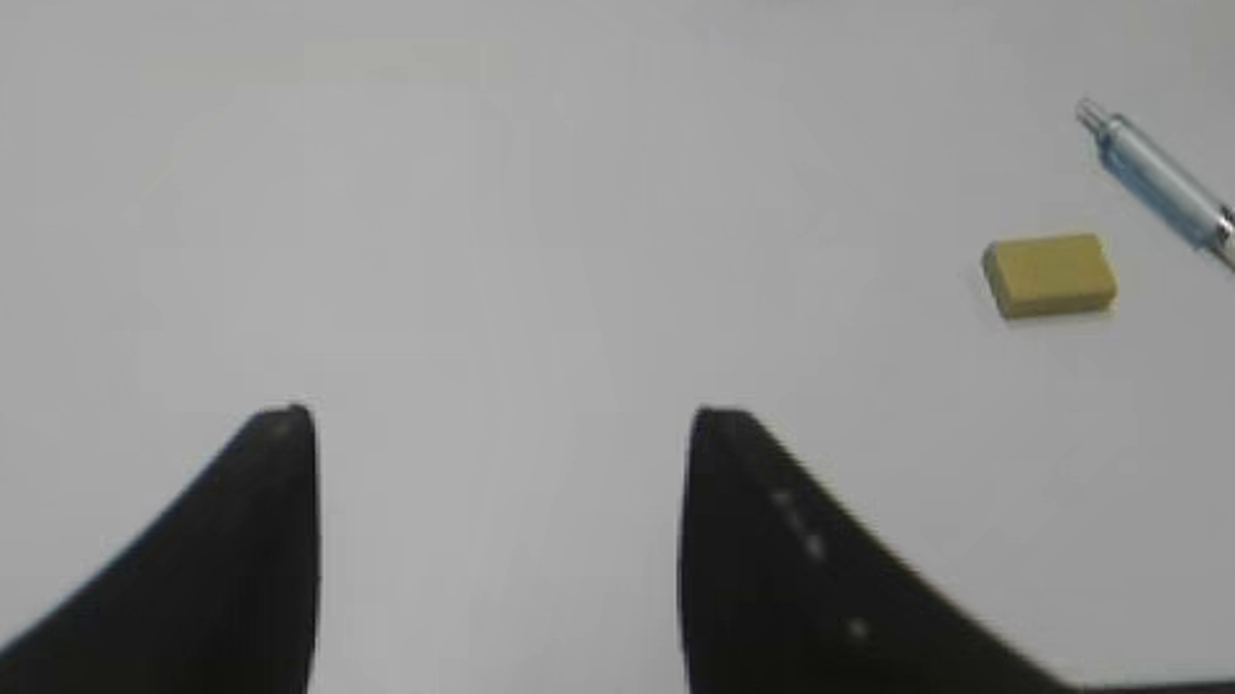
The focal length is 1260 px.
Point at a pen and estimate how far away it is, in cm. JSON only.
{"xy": [1131, 157], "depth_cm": 40.6}
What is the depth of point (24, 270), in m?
0.41
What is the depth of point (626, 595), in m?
0.34
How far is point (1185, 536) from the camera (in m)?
0.34
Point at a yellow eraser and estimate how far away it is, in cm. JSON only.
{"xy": [1046, 272], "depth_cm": 37.9}
